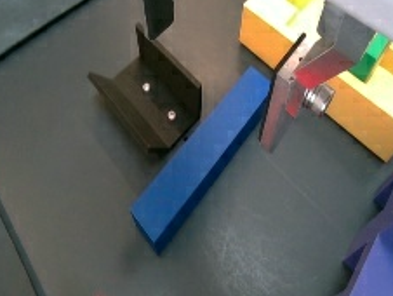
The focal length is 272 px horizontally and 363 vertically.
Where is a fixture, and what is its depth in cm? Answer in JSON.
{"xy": [148, 101], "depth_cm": 36.1}
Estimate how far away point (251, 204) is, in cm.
30.7
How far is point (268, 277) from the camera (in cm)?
27.4
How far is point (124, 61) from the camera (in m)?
0.401
